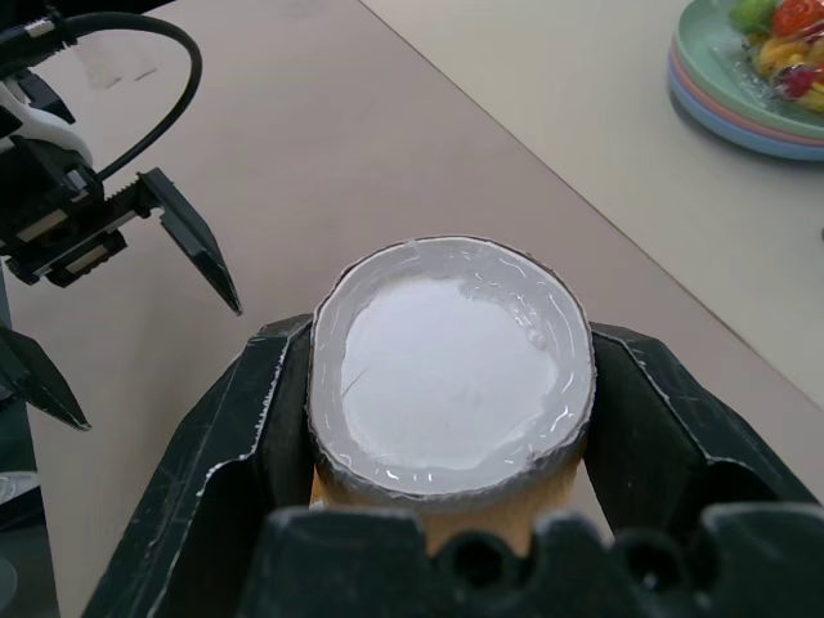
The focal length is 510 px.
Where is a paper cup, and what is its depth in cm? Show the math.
Pixel: (453, 379)
Opposite edges: (309, 391), (592, 396)
Span in pixels = √((592 − 309)² + (396 − 391)²) = 283 px
Physical span ≈ 4.4 cm
Depth = focal length × physical span ÷ span in pixels = 510 × 4.4 ÷ 283 = 7.9 cm
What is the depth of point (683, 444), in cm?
6.1
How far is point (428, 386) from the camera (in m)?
0.08
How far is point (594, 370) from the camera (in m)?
0.08
